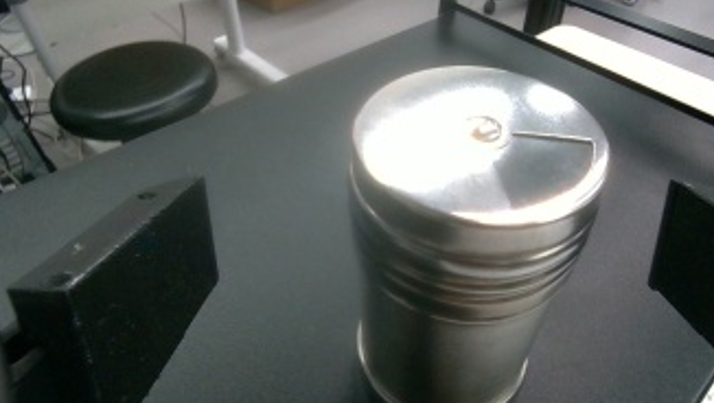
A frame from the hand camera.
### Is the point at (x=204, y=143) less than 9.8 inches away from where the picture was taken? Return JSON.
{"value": true}

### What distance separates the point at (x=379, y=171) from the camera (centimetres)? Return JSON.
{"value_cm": 6.7}

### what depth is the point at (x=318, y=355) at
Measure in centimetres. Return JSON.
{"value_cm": 13.2}

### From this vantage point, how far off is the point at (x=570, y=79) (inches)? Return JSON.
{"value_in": 8.9}

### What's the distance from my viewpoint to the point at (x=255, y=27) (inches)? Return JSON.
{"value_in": 78.4}

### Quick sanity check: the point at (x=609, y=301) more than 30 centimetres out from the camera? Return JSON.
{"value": false}

